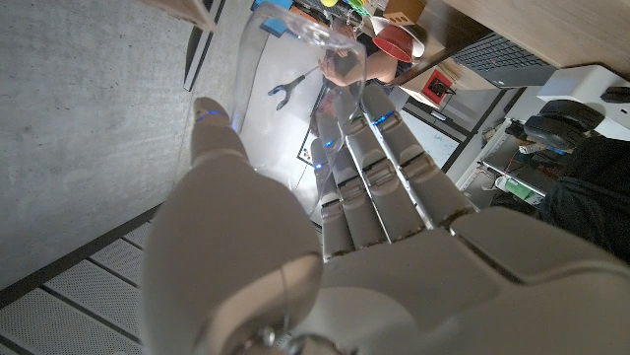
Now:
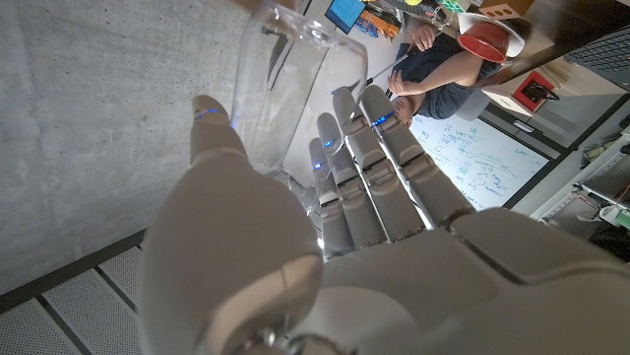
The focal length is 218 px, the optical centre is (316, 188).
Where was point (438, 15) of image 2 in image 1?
[354, 16]
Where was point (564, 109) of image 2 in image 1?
[467, 100]
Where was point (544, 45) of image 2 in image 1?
[438, 48]
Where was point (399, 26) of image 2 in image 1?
[327, 23]
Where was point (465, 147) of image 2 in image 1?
hidden
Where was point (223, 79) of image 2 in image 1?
[138, 78]
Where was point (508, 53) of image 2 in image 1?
[414, 54]
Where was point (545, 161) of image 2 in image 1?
[456, 144]
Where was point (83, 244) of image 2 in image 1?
out of view
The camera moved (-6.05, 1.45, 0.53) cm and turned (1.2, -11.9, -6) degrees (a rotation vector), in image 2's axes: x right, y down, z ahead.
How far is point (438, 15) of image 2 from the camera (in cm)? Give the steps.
Same point in image 1: (354, 16)
Lens distortion: small, but non-square pixels can throw off triangulation
Depth by eye ≈ 77.2 cm
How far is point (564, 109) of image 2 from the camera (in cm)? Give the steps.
Same point in image 1: (467, 100)
Lens distortion: small, but non-square pixels can throw off triangulation
Depth by eye ≈ 146.1 cm
